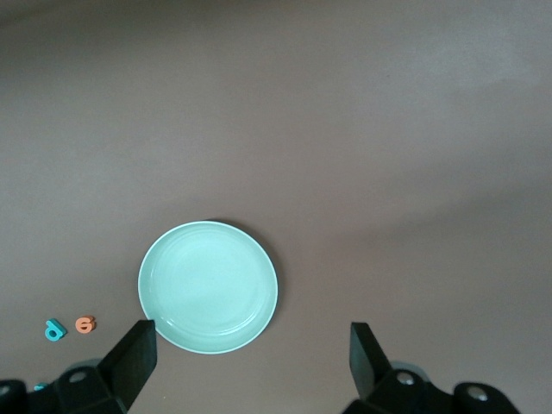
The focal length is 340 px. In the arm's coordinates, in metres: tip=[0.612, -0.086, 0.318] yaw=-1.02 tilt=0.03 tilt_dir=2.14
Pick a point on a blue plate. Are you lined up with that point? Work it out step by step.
Blue plate: at (208, 285)
Spot straight below the gripper: (275, 223)
Gap right in the image ≈ -0.101 m
Gap up in the image ≈ -0.090 m
Image right, in the arm's axes = (cos(yaw), sin(yaw)) = (cos(-1.02), sin(-1.02)) = (0.523, -0.852)
Image up, in the arm's axes = (-sin(yaw), cos(yaw)) = (0.852, 0.523)
Move = gap right · image right + gap up · image up = -0.101 · (0.523, -0.852) + (-0.090) · (0.852, 0.523) = (-0.130, 0.039) m
Target = tip + move = (0.612, -0.086) + (-0.130, 0.039) = (0.482, -0.047) m
Distance to move = √((-0.130)² + 0.039²) = 0.136 m
Lined up (within 0.02 m)? 0.136 ≥ 0.02, so no
